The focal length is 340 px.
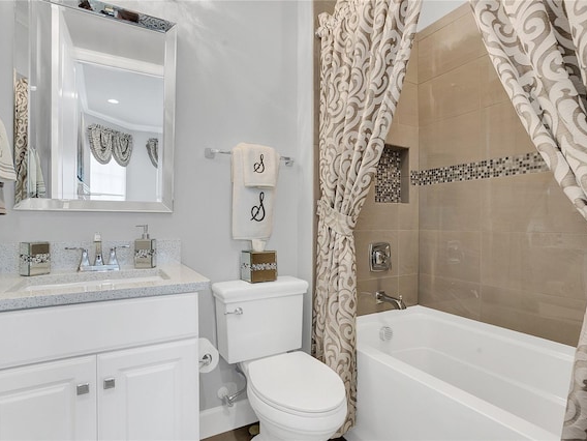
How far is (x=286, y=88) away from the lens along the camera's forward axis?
7.07 ft

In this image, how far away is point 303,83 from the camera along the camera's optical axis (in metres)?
2.14

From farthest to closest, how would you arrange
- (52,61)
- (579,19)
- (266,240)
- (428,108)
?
(428,108) → (266,240) → (52,61) → (579,19)

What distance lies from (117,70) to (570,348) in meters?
2.60

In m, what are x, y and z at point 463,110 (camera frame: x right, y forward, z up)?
(1.09, 2.20, 0.71)

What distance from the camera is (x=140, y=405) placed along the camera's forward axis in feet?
4.02

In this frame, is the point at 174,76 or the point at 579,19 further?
the point at 174,76

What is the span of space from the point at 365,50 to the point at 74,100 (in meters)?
1.40

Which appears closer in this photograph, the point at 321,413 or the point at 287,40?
the point at 321,413

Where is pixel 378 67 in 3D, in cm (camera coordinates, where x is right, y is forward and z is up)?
(39, 155, 69)

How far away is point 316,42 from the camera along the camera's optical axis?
207 cm

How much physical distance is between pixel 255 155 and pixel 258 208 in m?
0.30

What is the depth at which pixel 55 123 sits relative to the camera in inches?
62.5

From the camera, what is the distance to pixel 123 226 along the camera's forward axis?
67.6 inches

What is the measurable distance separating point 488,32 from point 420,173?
5.03ft

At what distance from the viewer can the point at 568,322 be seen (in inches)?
67.7

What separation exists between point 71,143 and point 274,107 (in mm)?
1102

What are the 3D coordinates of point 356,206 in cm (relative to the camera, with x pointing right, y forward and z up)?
(32, 175, 7)

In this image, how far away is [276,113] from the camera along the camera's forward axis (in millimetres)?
2119

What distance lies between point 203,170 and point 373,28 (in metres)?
1.11

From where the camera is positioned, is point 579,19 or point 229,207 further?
point 229,207

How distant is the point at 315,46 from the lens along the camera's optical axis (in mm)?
2072

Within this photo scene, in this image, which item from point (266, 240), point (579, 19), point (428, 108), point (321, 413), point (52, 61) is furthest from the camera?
point (428, 108)
